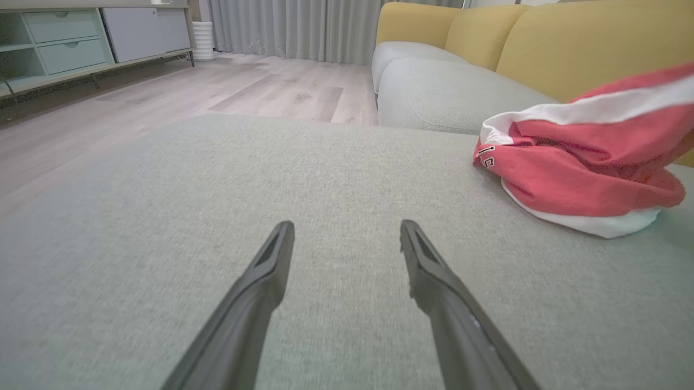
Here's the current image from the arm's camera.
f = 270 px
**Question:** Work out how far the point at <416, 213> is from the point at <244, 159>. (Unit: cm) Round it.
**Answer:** 19

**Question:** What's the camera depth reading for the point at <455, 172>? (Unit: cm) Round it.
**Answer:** 29

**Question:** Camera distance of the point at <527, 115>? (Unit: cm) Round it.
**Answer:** 27

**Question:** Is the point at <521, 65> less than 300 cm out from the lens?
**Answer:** yes

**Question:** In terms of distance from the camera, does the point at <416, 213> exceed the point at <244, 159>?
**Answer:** no

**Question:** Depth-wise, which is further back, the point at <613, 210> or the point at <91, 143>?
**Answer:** point at <91, 143>

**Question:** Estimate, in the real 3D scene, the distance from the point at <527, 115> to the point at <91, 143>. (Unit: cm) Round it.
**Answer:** 153

